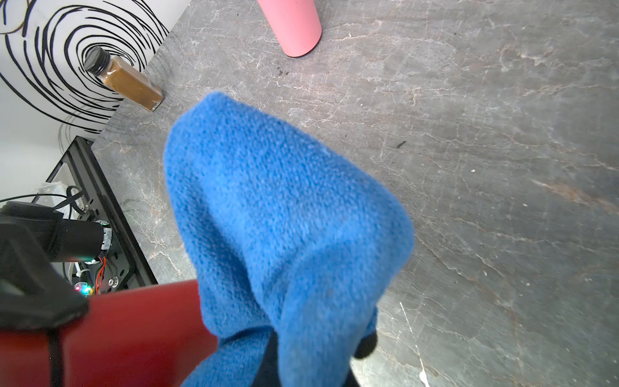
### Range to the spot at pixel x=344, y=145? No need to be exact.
The camera is 267 millimeters from the spot at pixel x=344, y=145.

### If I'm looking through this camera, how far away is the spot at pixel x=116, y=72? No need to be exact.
It's roughly 362 millimeters from the lens.

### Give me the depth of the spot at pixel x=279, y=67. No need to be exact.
Around 337 millimeters.

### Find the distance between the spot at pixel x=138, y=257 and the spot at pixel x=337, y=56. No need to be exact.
Looks like 425 millimeters.

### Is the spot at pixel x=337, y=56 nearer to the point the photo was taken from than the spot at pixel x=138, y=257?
Yes.

